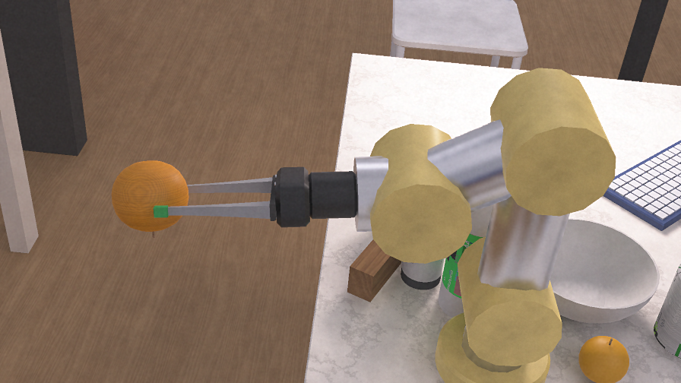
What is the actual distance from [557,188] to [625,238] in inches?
16.83

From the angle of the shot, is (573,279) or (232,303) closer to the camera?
(573,279)

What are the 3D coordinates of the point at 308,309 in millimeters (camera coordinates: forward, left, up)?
(2305, 87, -326)

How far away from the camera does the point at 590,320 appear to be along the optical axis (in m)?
1.11

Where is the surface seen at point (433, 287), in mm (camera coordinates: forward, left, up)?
(1194, -133, -137)

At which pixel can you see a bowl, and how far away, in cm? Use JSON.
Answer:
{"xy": [601, 273], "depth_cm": 122.8}

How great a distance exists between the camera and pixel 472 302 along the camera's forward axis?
97.1cm

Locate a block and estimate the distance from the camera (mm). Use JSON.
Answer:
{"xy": [371, 272], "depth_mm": 1139}

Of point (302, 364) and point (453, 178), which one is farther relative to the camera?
point (302, 364)

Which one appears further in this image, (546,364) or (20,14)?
(20,14)

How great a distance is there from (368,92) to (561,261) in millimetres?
564

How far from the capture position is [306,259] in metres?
2.47

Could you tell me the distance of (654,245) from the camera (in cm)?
131.1

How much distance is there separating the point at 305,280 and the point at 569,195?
160.8 centimetres

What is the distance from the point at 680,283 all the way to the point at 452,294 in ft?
0.96

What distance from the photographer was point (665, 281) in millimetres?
1242

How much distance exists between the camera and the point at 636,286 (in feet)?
3.88

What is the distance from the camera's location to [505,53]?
2.67 metres

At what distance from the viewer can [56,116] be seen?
271.8 cm
